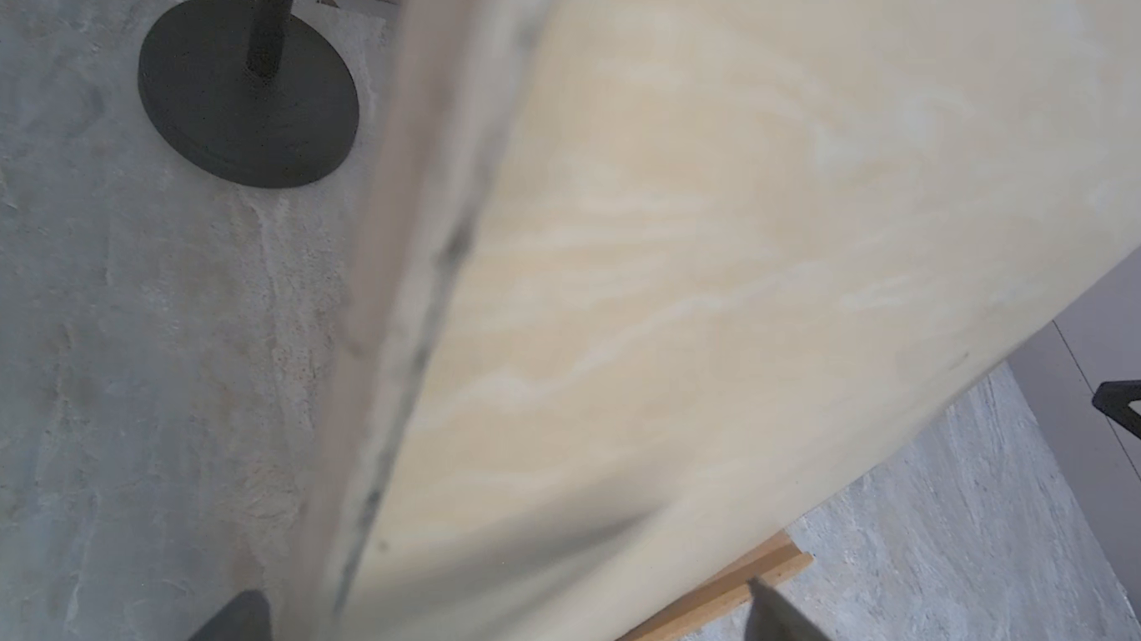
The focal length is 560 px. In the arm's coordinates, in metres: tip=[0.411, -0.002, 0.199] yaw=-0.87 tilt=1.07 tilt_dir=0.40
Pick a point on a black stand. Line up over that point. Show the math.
Black stand: at (247, 93)
Going straight down, the gripper lands at: (304, 621)
Offset right in the image ≈ -0.076 m
Offset up in the image ≈ 0.232 m
Image right, in the arm's axes = (cos(yaw), sin(yaw)) = (cos(-0.87), sin(-0.87)) = (0.645, -0.764)
Image up, in the arm's axes = (-sin(yaw), cos(yaw)) = (0.764, 0.645)
Move = offset right × image right + offset up × image up = -0.076 × (0.645, -0.764) + 0.232 × (0.764, 0.645) = (0.128, 0.208) m
New position = tip + move = (0.411, -0.002) + (0.128, 0.208) = (0.539, 0.206) m
Distance to move = √(0.128² + 0.208²) = 0.244 m
Lined up to begin with (within 0.02 m)? 0.244 ≥ 0.02, so no
